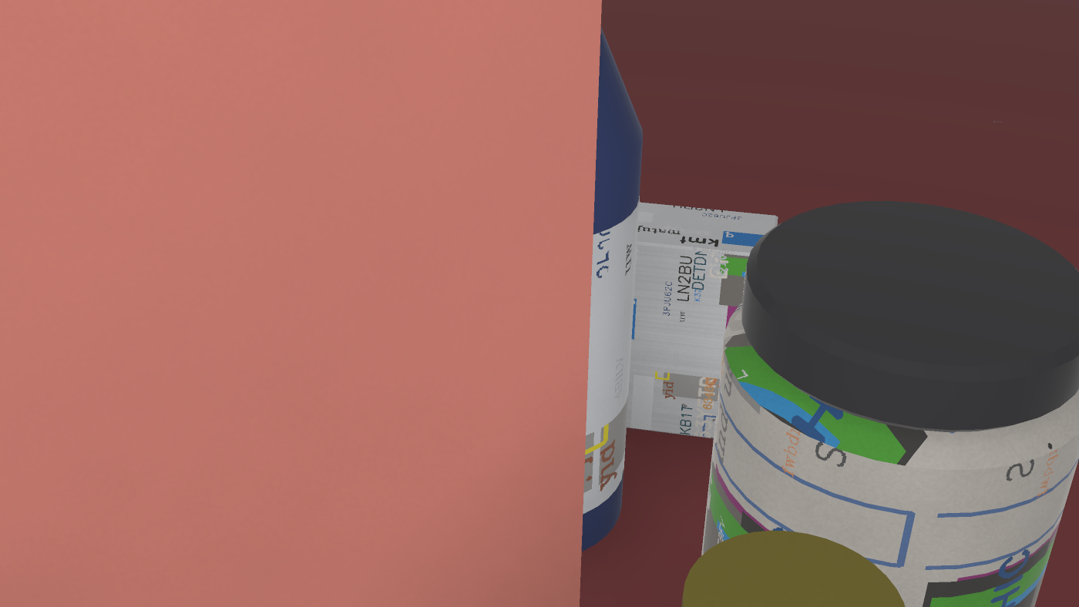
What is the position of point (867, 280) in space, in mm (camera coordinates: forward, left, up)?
(254, -66, 5)

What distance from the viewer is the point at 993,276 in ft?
0.839

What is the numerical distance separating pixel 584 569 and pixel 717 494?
0.334 ft

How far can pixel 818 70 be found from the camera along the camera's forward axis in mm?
717

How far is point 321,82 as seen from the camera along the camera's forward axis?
0.160 m

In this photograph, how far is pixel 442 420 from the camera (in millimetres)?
195

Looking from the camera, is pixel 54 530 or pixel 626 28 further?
pixel 626 28

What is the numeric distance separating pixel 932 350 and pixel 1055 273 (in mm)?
44

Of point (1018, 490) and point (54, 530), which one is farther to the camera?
point (1018, 490)

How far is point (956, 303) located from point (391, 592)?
0.403 ft

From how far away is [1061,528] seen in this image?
1.274 feet

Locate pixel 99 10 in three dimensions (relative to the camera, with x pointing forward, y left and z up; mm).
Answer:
(146, 51, 34)

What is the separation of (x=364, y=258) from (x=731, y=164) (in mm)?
454

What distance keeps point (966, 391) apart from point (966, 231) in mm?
56

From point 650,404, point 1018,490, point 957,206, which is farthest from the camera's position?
point 957,206

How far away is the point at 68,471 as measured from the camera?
0.175 m

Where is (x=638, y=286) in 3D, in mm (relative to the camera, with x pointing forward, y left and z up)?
(399, -31, 6)

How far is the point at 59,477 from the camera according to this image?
175 millimetres

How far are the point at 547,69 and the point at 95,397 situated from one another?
0.249 ft

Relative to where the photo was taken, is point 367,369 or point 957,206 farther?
point 957,206

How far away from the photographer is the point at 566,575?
22.3 centimetres

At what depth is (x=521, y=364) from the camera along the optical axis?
195 mm

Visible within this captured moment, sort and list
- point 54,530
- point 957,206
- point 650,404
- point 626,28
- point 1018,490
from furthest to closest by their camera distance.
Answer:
point 626,28, point 957,206, point 650,404, point 1018,490, point 54,530
